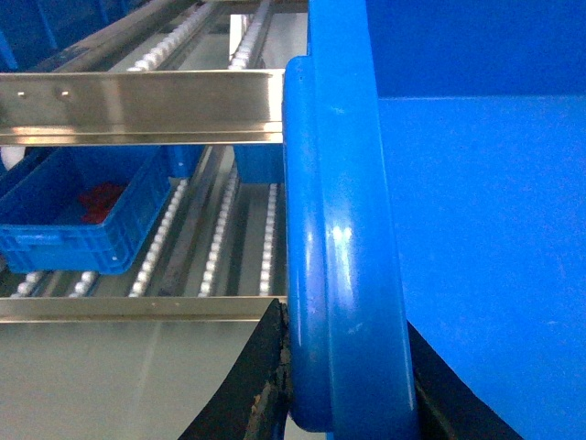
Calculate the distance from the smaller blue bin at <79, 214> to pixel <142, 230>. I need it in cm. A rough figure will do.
26 centimeters

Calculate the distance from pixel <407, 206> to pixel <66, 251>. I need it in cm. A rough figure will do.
92 centimeters

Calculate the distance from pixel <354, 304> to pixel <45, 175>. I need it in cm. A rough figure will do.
124 centimeters

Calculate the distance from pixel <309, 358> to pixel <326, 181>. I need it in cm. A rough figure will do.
4 centimeters

